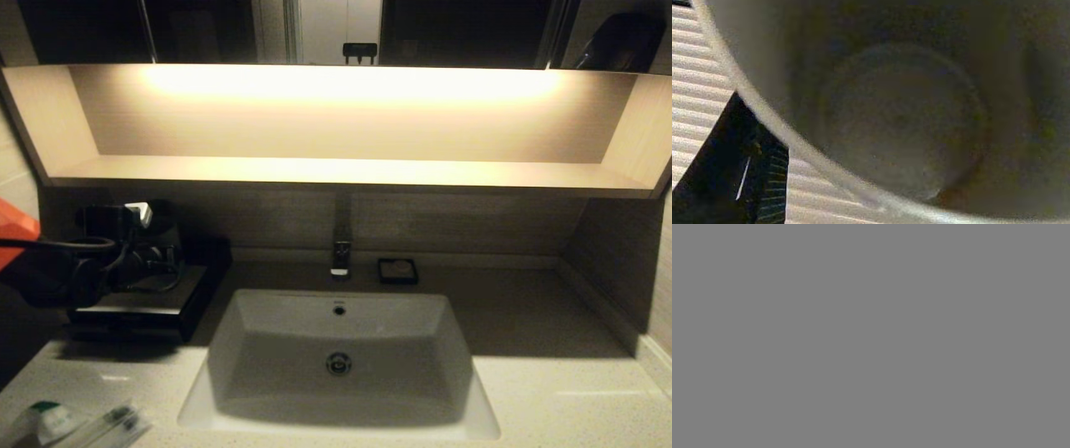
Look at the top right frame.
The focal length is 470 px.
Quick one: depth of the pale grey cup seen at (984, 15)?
about 108mm

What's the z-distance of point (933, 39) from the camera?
about 130mm

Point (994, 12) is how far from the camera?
about 104mm

